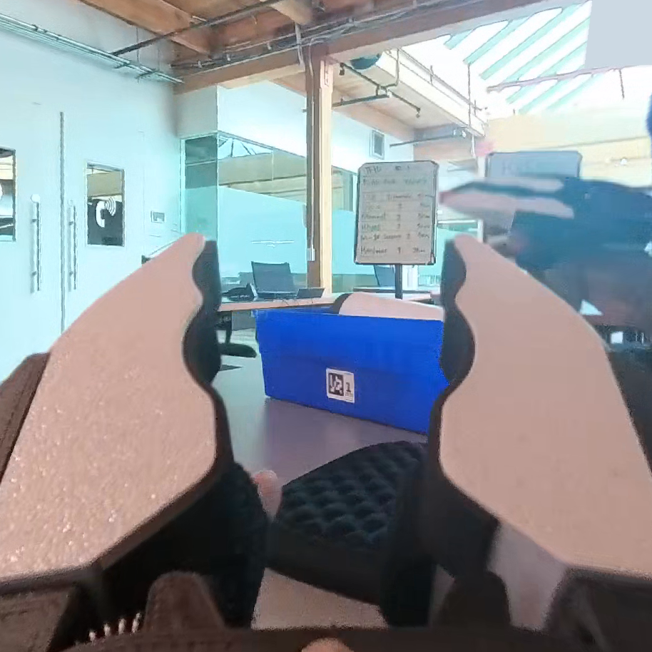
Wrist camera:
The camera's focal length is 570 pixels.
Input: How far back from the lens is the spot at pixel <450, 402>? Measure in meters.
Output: 0.082
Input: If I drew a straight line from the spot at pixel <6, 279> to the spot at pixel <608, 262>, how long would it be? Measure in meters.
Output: 5.273
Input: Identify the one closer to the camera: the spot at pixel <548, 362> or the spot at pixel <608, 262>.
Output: spot at pixel <548, 362>
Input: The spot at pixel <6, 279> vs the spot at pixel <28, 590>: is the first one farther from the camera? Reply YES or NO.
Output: YES.
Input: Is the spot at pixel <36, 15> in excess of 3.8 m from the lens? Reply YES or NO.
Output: YES.
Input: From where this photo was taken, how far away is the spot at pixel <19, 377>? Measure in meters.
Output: 0.088
